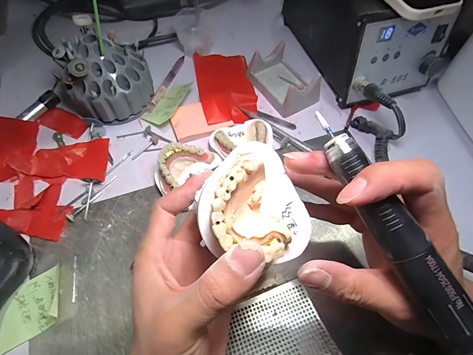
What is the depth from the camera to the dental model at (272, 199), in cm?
16.0
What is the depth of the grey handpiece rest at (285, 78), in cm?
36.9
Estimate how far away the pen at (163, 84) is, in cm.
37.8
